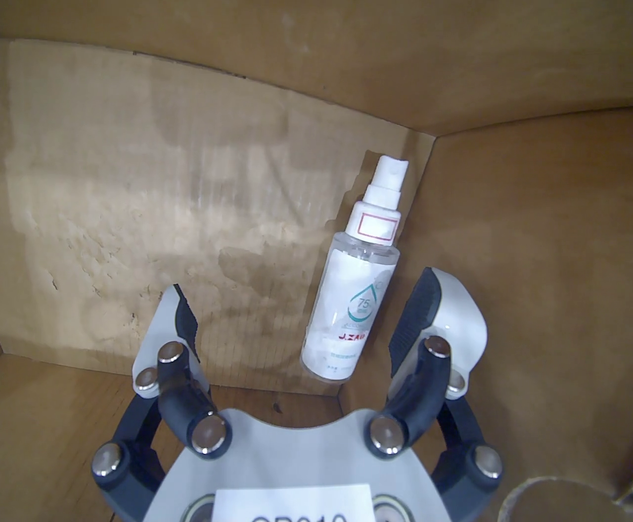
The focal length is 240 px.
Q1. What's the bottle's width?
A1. Close to 38 mm.

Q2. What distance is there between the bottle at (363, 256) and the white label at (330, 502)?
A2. ~99 mm

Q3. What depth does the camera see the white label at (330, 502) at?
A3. I'd say 46 mm.

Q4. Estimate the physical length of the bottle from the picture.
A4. I'd say 139 mm.

